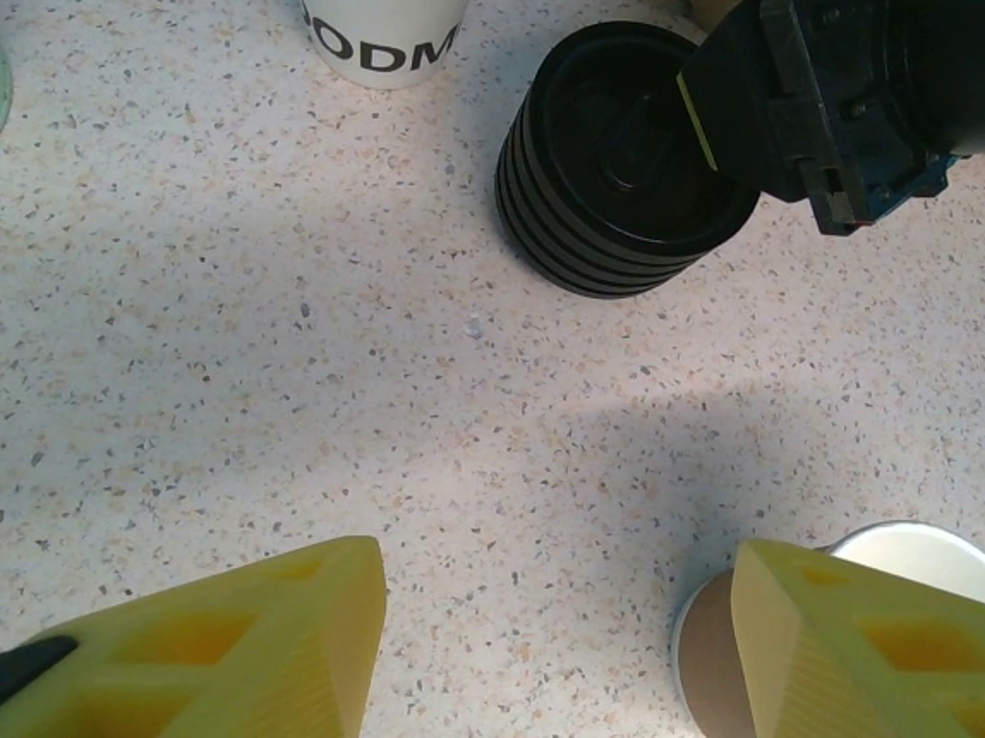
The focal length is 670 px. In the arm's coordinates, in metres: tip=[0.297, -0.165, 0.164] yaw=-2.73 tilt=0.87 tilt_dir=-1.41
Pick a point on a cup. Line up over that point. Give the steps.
Cup: pixel (706, 687)
Going straight down, the gripper lands at: (431, 575)
Gap right in the image ≈ 0.085 m
Gap up in the image ≈ -0.032 m
Image right, in the arm's axes = (cos(yaw), sin(yaw)) = (cos(-2.73), sin(-2.73)) = (-0.916, -0.400)
Image up, in the arm's axes = (-sin(yaw), cos(yaw)) = (0.400, -0.916)
Move = gap right × image right + gap up × image up = 0.085 × (-0.916, -0.400) + (-0.032) × (0.400, -0.916) = (-0.091, -0.005) m
Target = tip + move = (0.297, -0.165) + (-0.091, -0.005) = (0.206, -0.170) m
Distance to move = √((-0.091)² + (-0.005)²) = 0.091 m
Already lined up (within 0.02 m)? 0.091 ≥ 0.02, so no
